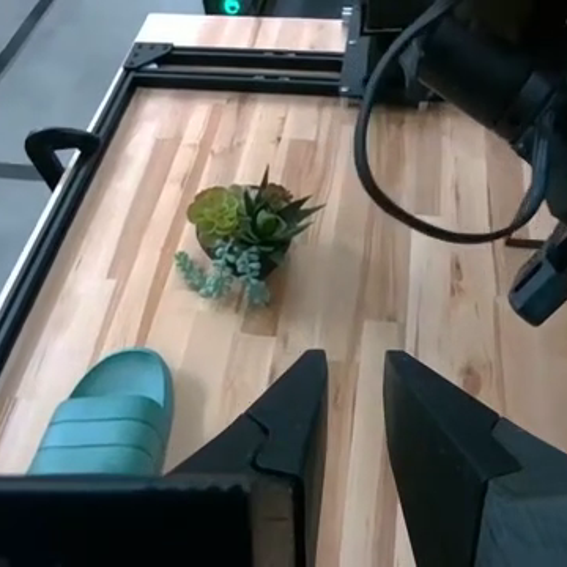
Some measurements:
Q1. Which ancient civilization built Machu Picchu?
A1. The Inca

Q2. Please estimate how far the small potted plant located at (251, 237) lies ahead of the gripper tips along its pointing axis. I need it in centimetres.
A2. 39.5 centimetres or so.

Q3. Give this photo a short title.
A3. Robot workspace with succulents and sandal

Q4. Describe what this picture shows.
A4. A robot gripper points over a wooden tabletop with a small succulent arrangement and a teal slide sandal on it, and another black robot arm stands at the upper right.

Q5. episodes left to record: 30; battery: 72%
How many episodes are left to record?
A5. There are 30 episodes left to record.

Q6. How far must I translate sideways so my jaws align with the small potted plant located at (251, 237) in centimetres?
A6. Probably 7.6 centimetres left.

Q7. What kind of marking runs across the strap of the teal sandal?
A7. The strap has raised or grooved lines running across it.

